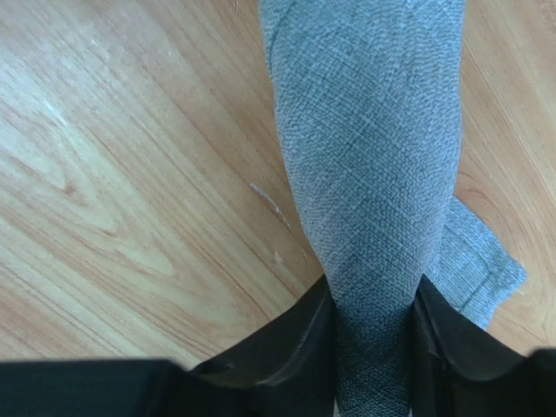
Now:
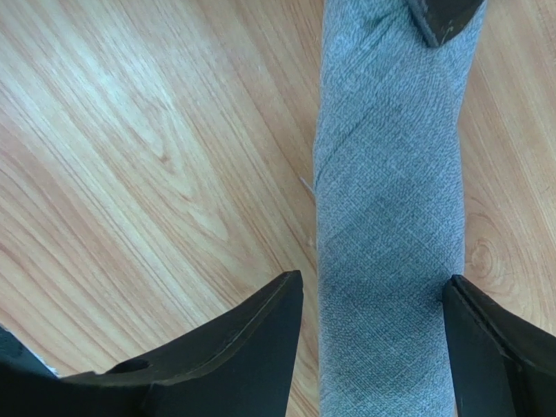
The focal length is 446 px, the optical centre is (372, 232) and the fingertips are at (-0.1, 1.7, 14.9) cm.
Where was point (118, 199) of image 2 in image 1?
[20, 250]
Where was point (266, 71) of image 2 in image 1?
[180, 56]
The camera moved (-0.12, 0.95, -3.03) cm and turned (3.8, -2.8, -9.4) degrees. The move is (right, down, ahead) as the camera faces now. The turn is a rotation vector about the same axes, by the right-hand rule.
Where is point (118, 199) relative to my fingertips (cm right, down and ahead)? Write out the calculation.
Match in image 1: (20, 250)
Lens distortion: small
Without the rotation = (20, 250) rotated by (-3.8, 2.8, 9.4) degrees = (53, 224)
Parallax in x = 53 - 118 = -65 px
Pixels from centre = 53 - 372 = -319 px
Depth = (focal length × move right - pixels from centre × move ahead) / parallax = (446 × (-0.12) - (-319) × (-3.03)) / (-65) = (-53.52 - 966.57) / (-65) = -1020.09 / (-65) = 15.7 cm
Right of the camera = (x - centre x) × depth / focal length = (118 - 372) × 15.7 / 446 = -8.9 cm
Down from the camera = (y - centre y) × depth / focal length = (199 - 232) × 15.7 / 446 = -1.2 cm
From the fingertips = (right, down, depth) - fingertips = (-8.9, -1.2, 15.7) - (-0.1, 1.7, 14.9) = (-8.8, -2.9, 0.8) cm
Between the fingers? no
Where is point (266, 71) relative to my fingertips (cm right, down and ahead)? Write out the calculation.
Match in image 1: (180, 56)
Lens distortion: small
Without the rotation = (180, 56) rotated by (-3.8, 2.8, 9.4) degrees = (237, 66)
Parallax in x = 237 - 266 = -29 px
Pixels from centre = 237 - 372 = -135 px
Depth = (focal length × move right - pixels from centre × move ahead) / parallax = (446 × (-0.12) - (-135) × (-3.03)) / (-29) = (-53.52 - 409.05) / (-29) = -462.57 / (-29) = 16.0 cm
Right of the camera = (x - centre x) × depth / focal length = (266 - 372) × 16.0 / 446 = -3.8 cm
Down from the camera = (y - centre y) × depth / focal length = (71 - 232) × 16.0 / 446 = -5.8 cm
From the fingertips = (right, down, depth) - fingertips = (-3.8, -5.8, 16.0) - (-0.1, 1.7, 14.9) = (-3.7, -7.5, 1.1) cm
Between the fingers? no
